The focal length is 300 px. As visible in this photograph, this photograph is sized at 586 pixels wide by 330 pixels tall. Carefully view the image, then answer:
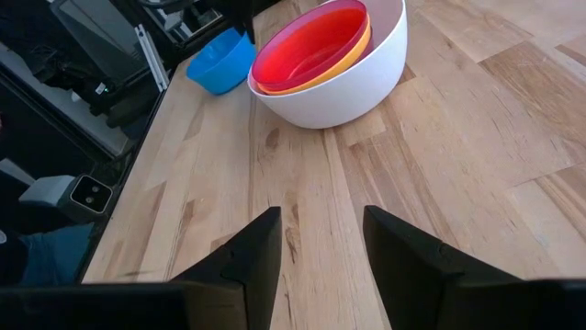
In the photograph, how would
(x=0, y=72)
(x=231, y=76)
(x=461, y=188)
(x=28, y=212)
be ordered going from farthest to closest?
(x=0, y=72) → (x=28, y=212) → (x=231, y=76) → (x=461, y=188)

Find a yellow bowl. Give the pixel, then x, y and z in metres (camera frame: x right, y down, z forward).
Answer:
(355, 55), at (0.050, -0.088, 0.239)

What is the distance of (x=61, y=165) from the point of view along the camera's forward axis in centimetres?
199.8

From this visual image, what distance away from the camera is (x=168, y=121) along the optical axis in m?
0.504

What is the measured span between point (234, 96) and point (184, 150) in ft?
0.344

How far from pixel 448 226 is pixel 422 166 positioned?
4.9 cm

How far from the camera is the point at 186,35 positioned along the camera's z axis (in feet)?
2.368

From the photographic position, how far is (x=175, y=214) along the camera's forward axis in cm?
32.4

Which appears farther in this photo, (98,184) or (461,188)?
(98,184)

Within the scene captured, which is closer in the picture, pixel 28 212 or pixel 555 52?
pixel 555 52

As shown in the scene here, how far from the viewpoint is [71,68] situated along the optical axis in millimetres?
709

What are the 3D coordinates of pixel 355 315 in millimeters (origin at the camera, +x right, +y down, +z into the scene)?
(37, 88, 173)

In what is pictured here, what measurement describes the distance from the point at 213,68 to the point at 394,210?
31.3cm

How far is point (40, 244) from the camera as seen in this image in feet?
2.612

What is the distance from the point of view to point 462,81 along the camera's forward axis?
0.242 meters

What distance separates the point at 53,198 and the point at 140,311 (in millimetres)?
1018

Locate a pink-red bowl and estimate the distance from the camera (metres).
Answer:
[307,51], 0.337 metres

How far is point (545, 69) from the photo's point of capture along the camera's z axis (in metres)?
0.212

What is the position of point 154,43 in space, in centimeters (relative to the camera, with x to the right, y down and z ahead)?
(-31.0, -27.1, 66.7)
